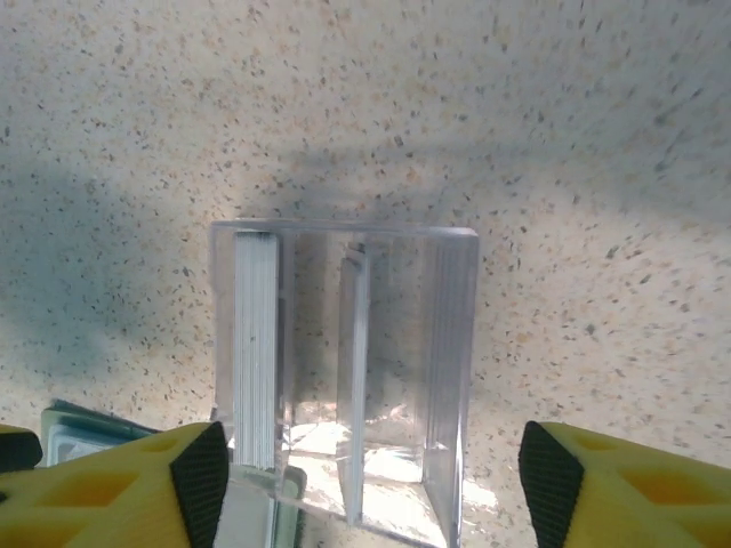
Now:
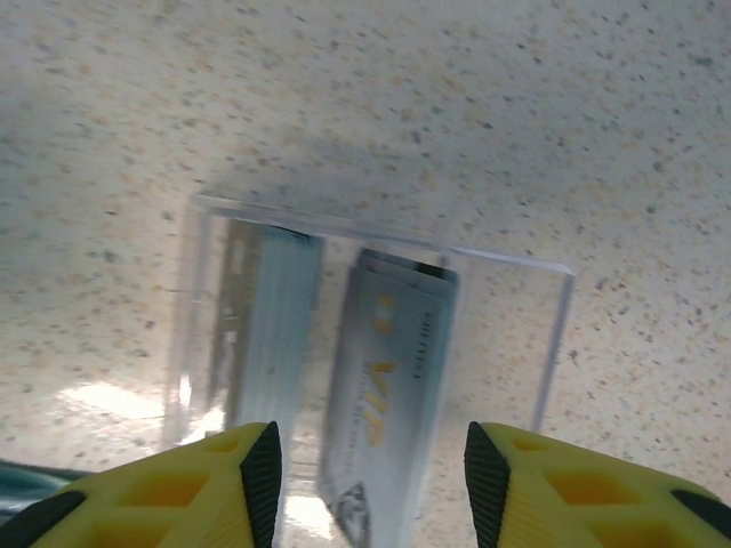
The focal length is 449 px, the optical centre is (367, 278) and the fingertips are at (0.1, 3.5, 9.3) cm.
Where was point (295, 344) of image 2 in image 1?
[266, 329]
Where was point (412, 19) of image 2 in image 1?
[382, 43]
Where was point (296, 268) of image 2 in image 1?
[261, 263]
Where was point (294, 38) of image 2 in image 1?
[292, 83]
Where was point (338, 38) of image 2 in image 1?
[325, 74]
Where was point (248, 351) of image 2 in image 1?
[235, 338]
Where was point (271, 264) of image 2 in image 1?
[242, 262]
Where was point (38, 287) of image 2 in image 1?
[146, 298]
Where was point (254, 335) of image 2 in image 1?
[237, 325]
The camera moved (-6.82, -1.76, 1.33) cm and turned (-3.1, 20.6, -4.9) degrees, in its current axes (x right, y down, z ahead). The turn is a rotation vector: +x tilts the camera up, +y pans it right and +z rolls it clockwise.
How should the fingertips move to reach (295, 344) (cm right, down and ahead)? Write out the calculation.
Same point in image 1: (266, 329)
Lens distortion: small
With the camera's turn undone = (266, 329) rotated by (3.1, -20.6, 4.9) degrees = (70, 293)
Shift in x = 70 - 295 = -225 px
Pixels from centre = 70 - 367 = -297 px
Depth = (focal length · move right - pixels from centre · move ahead) / shift = (449 · (-6.82) - (-297) · 1.33) / (-225) = (-3062.18 - (-395.01)) / (-225) = -2667.17 / (-225) = 11.9 cm
Right of the camera = (x - centre x) · depth / focal length = (295 - 367) · 11.9 / 449 = -1.9 cm
Down from the camera = (y - centre y) · depth / focal length = (344 - 278) · 11.9 / 449 = 1.7 cm
From the fingertips = (right, down, depth) - fingertips = (-1.9, 1.7, 11.9) - (0.1, 3.5, 9.3) = (-2.0, -1.8, 2.6) cm
Would the fingertips close on that exact spot? no
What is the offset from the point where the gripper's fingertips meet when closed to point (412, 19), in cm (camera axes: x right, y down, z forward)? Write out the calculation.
Same point in image 1: (382, 43)
Lens distortion: small
With the camera's turn undone = (382, 43) rotated by (3.1, -20.6, 4.9) degrees = (237, -6)
Shift in x = 237 - 412 = -175 px
Pixels from centre = 237 - 367 = -130 px
Depth = (focal length · move right - pixels from centre · move ahead) / shift = (449 · (-6.82) - (-130) · 1.33) / (-175) = (-3062.18 - (-172.9)) / (-175) = -2889.28 / (-175) = 16.5 cm
Right of the camera = (x - centre x) · depth / focal length = (412 - 367) · 16.5 / 449 = 1.7 cm
Down from the camera = (y - centre y) · depth / focal length = (19 - 278) · 16.5 / 449 = -9.5 cm
From the fingertips = (right, down, depth) - fingertips = (1.7, -9.5, 16.5) - (0.1, 3.5, 9.3) = (1.6, -13.0, 7.2) cm
Would the fingertips close on that exact spot? no
